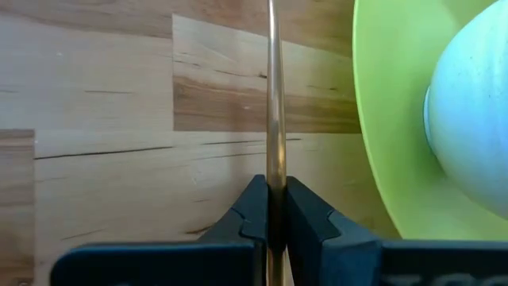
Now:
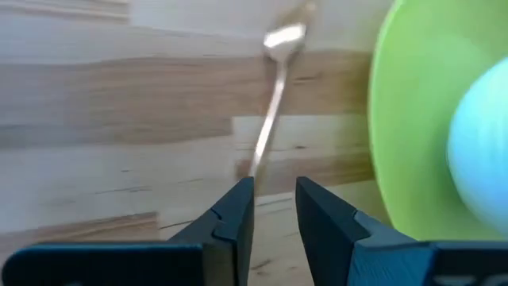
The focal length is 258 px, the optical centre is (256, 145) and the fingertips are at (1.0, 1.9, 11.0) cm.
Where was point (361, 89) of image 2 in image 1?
[342, 24]
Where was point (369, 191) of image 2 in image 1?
[348, 147]
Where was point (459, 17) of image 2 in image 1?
out of view
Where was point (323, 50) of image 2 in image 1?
out of view
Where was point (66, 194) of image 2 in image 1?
out of view
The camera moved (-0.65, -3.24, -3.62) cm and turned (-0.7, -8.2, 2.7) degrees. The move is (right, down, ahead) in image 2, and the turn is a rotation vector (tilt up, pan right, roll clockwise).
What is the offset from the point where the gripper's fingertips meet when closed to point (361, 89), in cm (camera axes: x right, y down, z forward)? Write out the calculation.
Match in image 1: (342, 24)
Lens distortion: small
With the camera's turn undone = (342, 24) rotated by (0.7, 8.2, -2.7) degrees = (380, 8)
Disparity in y = 8 - 89 = -81 px
Pixels from centre = 8 - 145 = -137 px
Depth = (focal length * move down - pixels from centre * move ahead) / disparity = (258 * (-3.24) - (-137) * (-3.62)) / (-81) = (-835.92 - 495.94) / (-81) = -1331.86 / (-81) = 16.4 cm
Right of the camera = (x - centre x) * depth / focal length = (361 - 256) * 16.4 / 258 = 6.7 cm
Down from the camera = (y - centre y) * depth / focal length = (89 - 145) * 16.4 / 258 = -3.6 cm
From the fingertips = (right, down, depth) - fingertips = (6.7, -3.6, 16.4) - (1.0, 1.9, 11.0) = (5.7, -5.5, 5.4) cm
If I closed now, would that point be between the fingertips? no
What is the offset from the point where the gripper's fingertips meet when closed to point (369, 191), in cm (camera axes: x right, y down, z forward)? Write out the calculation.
Match in image 1: (348, 147)
Lens distortion: small
With the camera's turn undone = (348, 147) rotated by (0.7, 8.2, -2.7) degrees = (392, 138)
Disparity in y = 138 - 191 = -53 px
Pixels from centre = 138 - 145 = -7 px
Depth = (focal length * move down - pixels from centre * move ahead) / disparity = (258 * (-3.24) - (-7) * (-3.62)) / (-53) = (-835.92 - 25.34) / (-53) = -861.26 / (-53) = 16.3 cm
Right of the camera = (x - centre x) * depth / focal length = (369 - 256) * 16.3 / 258 = 7.1 cm
Down from the camera = (y - centre y) * depth / focal length = (191 - 145) * 16.3 / 258 = 2.9 cm
From the fingertips = (right, down, depth) - fingertips = (7.1, 2.9, 16.3) - (1.0, 1.9, 11.0) = (6.1, 1.0, 5.3) cm
If I closed now, would that point be between the fingertips? no
